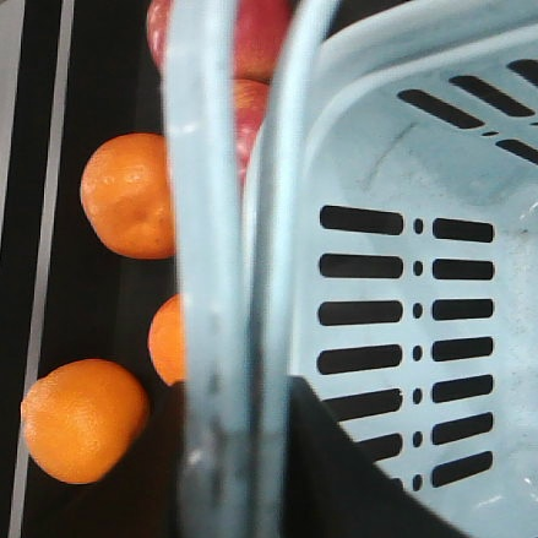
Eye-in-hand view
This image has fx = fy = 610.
Looking at the image, how far left or right of the fingertips is the dark red apple @ (266,42) in cm? Roughly is fine. Spell it out.
Answer:
right by two centimetres
I need the approach-axis distance from the fingertips to the dark red apple @ (266,42). Answer in cm. Roughly is fine. Spell it out.
Answer:
twenty-nine centimetres
In the gripper frame, how far must I translate up or down so I'm aligned with the dark red apple @ (266,42) in cm? Roughly is fine. Spell it out.
Answer:
up by six centimetres
